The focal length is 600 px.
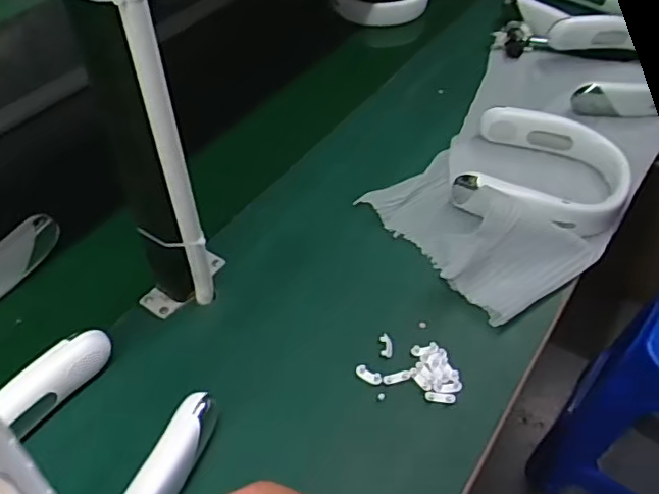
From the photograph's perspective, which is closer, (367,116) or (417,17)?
(367,116)

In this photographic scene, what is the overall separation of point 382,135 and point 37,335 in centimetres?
50.4

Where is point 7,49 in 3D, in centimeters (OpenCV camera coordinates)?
(-115.2, -70.6, 215.8)

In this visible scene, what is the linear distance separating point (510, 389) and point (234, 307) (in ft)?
1.030

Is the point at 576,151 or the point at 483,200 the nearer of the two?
the point at 483,200

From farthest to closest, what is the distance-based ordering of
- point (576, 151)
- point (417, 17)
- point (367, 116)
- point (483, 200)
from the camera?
point (417, 17)
point (367, 116)
point (576, 151)
point (483, 200)

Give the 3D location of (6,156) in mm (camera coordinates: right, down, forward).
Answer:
(-500, -140, 934)

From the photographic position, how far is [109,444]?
22.77 inches

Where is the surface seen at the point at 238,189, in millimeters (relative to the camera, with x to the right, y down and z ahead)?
(-166, -105, 1098)

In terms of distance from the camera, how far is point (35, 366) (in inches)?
22.21

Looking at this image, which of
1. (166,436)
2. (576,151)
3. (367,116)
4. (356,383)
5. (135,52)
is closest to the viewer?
(135,52)

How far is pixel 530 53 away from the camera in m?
0.940

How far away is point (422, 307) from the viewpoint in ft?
2.218

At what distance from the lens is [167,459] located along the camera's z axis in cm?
51.2

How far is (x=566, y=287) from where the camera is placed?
0.669 m

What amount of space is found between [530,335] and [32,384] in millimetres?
495

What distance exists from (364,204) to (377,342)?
0.199m

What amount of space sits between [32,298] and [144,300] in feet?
0.442

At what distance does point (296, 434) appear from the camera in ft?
2.035

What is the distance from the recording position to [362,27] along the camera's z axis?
1.084m

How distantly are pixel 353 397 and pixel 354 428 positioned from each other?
1.17 inches

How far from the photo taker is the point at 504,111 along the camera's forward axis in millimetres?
802

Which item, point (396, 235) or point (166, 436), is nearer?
point (166, 436)
